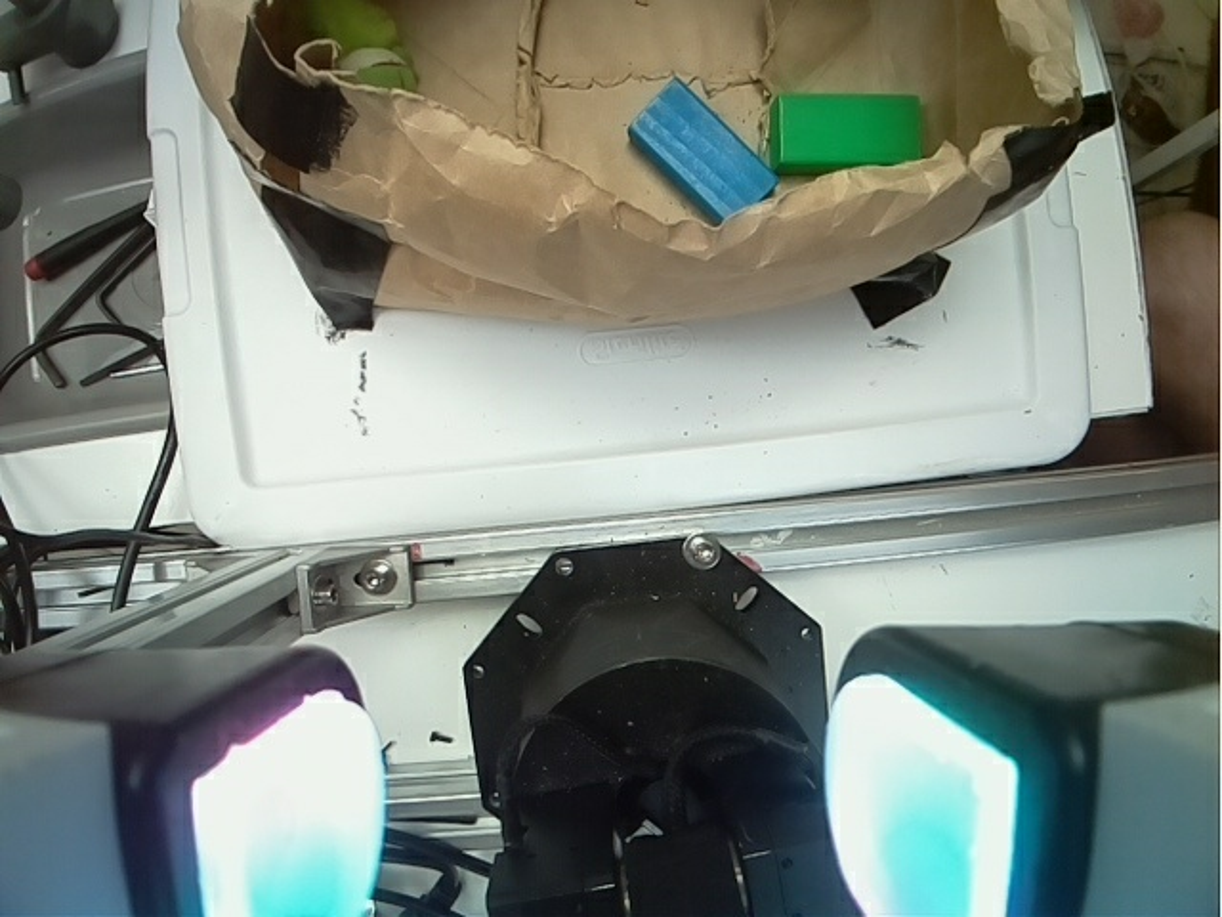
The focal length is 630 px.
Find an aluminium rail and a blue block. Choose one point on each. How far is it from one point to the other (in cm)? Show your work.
Aluminium rail: pixel (858, 524), depth ≈ 28.1 cm
Blue block: pixel (701, 149), depth ≈ 27.1 cm
Offset across the image ≈ 18.0 cm
Depth offset = 28.1 - 27.1 = 1.0 cm
Straight-line distance = √(offset across the image² + depth offset²) = √(18.0² + 1.0²) = 18.0 cm
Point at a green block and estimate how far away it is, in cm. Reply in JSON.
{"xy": [846, 134], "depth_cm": 26.6}
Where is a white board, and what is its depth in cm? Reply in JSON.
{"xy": [629, 421], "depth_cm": 29.0}
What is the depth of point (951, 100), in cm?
25.8
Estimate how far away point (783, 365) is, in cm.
28.6
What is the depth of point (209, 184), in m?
0.293
